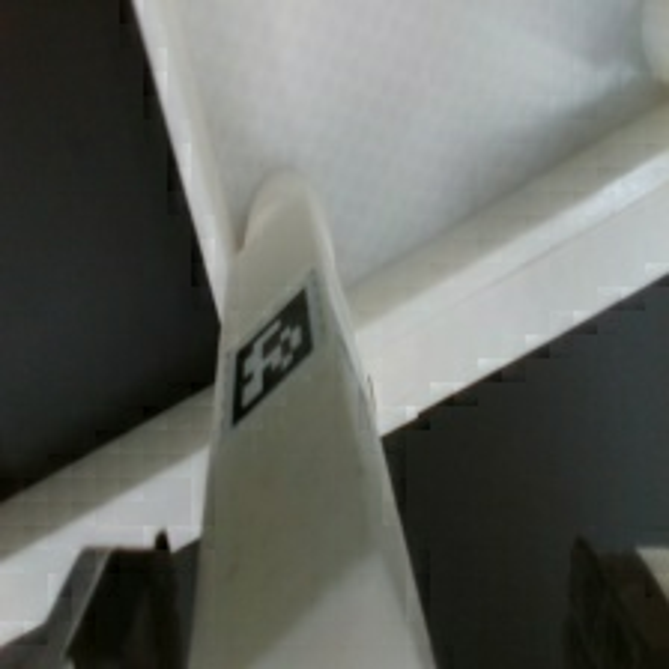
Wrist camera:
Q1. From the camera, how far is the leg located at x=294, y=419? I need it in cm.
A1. 8.9 cm

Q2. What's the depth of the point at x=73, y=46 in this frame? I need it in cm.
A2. 16.7 cm

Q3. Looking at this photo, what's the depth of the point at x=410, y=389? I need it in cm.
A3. 18.2 cm

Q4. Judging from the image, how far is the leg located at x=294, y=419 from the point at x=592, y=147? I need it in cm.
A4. 16.4 cm

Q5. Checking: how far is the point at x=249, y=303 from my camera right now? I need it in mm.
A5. 131 mm

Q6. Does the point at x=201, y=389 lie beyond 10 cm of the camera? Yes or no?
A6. yes

